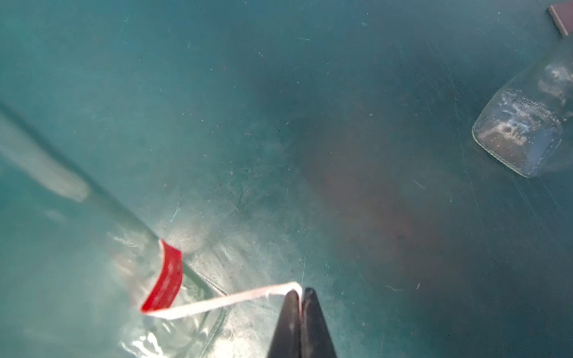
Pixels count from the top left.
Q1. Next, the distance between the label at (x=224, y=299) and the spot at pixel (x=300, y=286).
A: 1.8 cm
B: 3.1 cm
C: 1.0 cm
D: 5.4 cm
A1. D

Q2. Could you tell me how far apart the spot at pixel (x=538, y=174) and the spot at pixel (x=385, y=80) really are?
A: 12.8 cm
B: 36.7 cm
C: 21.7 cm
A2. A

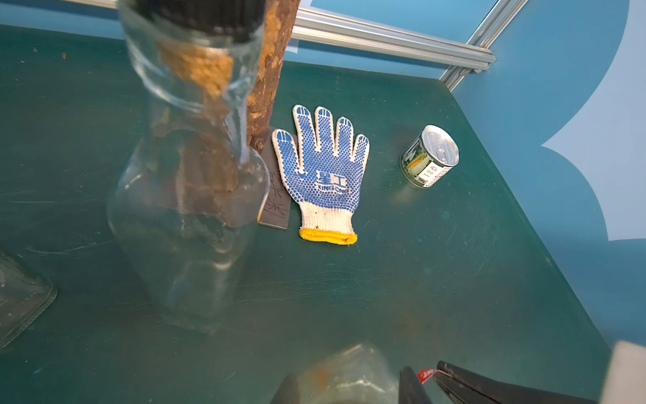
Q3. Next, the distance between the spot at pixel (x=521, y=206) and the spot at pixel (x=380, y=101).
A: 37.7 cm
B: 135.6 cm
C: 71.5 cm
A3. A

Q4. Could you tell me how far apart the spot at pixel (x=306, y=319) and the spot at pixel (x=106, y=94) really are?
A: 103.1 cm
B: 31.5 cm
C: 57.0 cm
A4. B

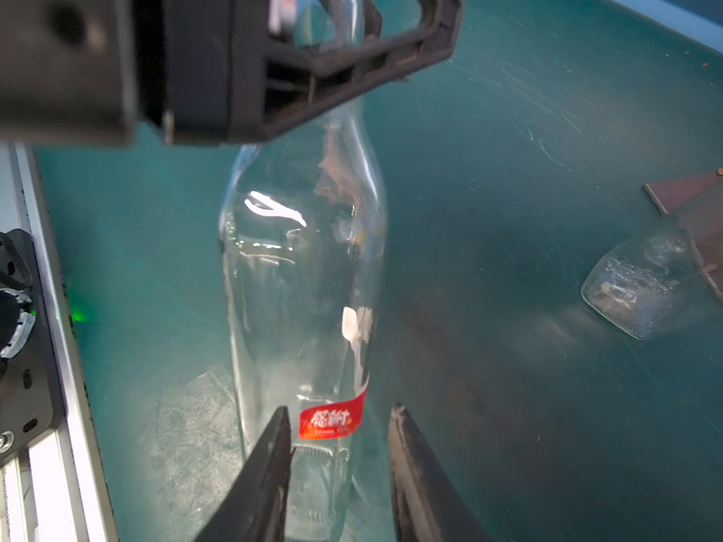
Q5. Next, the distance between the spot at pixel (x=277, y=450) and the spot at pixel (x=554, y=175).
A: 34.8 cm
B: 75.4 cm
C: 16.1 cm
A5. A

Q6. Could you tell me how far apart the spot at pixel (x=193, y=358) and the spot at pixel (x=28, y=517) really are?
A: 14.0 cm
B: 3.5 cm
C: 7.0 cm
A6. A

